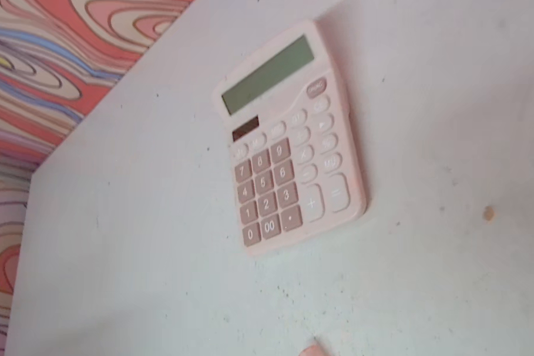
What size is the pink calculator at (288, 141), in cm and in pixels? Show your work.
True span ≈ 14.6 cm
Edge pixels: (269, 42), (307, 237)
Span in the image = √((307 - 269)² + (237 - 42)²) = 199 px
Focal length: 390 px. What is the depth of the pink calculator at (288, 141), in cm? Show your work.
Distance from the camera = focal length × true span / span in the image = 390 × 14.6 / 199 = 28.6 cm
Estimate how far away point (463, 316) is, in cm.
21.4
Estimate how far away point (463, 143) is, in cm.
23.7
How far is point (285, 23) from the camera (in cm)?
37.6
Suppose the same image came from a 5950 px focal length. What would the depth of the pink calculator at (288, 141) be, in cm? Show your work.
Distance from the camera = focal length × true span / span in the image = 5950 × 14.6 / 199 = 436.5 cm
